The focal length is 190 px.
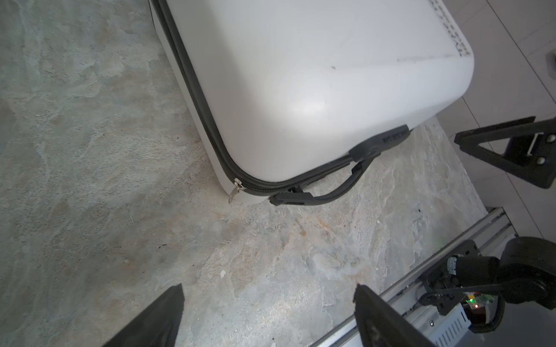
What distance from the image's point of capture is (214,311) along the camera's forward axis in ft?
0.810

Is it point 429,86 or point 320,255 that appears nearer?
point 429,86

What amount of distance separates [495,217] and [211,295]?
30.02 inches

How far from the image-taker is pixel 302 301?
290mm

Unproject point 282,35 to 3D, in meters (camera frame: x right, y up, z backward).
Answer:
(0.008, 0.084, -0.118)

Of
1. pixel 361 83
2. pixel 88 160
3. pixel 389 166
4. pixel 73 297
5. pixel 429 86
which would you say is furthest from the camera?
pixel 389 166

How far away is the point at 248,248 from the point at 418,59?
0.272 metres

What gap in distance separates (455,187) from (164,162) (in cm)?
69.2

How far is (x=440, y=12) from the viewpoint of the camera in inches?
8.45

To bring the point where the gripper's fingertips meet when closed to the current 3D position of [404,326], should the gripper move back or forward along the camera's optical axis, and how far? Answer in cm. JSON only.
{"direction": "back", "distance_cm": 2.7}

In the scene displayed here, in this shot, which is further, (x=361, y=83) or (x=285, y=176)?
(x=285, y=176)

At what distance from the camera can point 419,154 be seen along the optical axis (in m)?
0.508

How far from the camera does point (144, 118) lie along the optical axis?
0.938 feet

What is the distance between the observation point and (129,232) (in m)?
0.240

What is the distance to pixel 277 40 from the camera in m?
0.117

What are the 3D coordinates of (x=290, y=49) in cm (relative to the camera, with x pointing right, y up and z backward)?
(1.3, 7.5, -11.7)

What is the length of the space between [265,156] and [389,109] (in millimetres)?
104

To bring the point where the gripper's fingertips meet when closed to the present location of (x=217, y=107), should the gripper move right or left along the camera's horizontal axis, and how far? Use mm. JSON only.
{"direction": "left", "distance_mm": 42}

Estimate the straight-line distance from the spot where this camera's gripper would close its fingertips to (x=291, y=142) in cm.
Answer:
8.3

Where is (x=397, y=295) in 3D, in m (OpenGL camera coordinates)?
(0.233, -0.191, -0.353)

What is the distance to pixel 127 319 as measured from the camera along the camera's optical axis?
0.215 metres

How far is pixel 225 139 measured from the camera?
0.562 feet

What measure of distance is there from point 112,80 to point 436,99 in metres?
0.406

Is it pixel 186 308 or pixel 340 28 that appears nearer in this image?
pixel 340 28

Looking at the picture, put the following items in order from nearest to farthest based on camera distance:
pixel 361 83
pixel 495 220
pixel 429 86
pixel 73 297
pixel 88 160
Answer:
pixel 361 83 → pixel 429 86 → pixel 73 297 → pixel 88 160 → pixel 495 220

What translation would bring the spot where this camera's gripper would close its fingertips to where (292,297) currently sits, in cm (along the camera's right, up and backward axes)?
(3.5, -10.6, -19.3)

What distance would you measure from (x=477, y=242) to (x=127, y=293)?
27.78 inches
